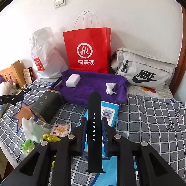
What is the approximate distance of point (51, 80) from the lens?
508 millimetres

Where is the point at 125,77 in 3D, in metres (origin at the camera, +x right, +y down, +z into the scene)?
(0.158, -0.077, 0.412)

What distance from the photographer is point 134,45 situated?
0.420m

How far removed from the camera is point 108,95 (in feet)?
1.222

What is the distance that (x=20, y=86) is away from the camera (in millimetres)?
849

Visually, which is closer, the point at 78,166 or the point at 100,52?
the point at 78,166

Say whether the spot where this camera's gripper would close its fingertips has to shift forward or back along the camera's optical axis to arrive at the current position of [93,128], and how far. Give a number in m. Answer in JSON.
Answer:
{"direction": "back", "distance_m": 0.022}

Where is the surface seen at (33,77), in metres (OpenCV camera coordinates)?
(-0.655, -0.184, 0.802)

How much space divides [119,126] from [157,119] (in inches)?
6.63

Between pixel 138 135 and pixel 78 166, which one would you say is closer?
pixel 78 166

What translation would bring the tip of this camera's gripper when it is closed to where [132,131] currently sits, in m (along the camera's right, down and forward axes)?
(0.126, 0.079, 0.119)

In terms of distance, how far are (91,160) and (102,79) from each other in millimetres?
404

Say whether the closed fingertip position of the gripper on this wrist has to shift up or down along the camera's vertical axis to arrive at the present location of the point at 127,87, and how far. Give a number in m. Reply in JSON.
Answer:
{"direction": "up", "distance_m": 0.072}

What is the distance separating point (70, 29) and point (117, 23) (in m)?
0.289

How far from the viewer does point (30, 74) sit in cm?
75.5

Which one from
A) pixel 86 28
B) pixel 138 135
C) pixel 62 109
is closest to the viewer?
pixel 138 135

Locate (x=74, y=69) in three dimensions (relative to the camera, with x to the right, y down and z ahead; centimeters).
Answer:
(-11.3, -14.1, 50.9)

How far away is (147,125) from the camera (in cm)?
25.3

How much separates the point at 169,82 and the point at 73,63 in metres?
0.674

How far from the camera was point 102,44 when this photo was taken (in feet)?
1.204

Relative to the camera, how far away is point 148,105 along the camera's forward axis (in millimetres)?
324

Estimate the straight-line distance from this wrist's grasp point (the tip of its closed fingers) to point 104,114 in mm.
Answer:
118

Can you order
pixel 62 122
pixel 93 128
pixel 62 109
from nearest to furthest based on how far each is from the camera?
1. pixel 93 128
2. pixel 62 122
3. pixel 62 109

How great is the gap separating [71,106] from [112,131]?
0.926 feet

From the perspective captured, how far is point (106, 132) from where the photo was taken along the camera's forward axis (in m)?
0.080

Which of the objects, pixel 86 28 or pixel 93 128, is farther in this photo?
pixel 86 28

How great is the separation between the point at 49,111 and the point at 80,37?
35.9 centimetres
